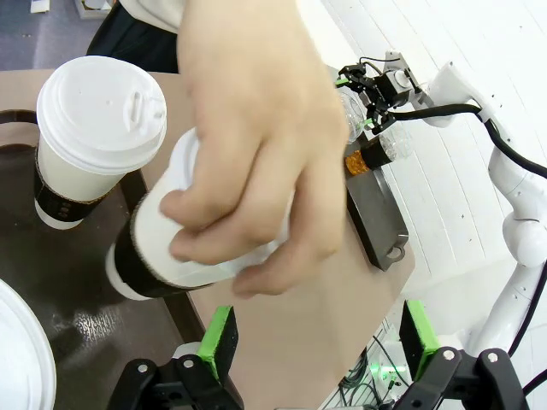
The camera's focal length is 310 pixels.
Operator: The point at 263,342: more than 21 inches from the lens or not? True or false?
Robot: false
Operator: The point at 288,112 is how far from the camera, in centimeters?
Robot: 13.0 centimeters
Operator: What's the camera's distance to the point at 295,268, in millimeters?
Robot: 147 millimeters
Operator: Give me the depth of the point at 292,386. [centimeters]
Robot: 40.2 centimeters
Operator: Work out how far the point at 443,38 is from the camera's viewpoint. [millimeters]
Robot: 1090 millimeters
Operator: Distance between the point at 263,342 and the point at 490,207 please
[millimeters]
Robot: 1192 millimeters
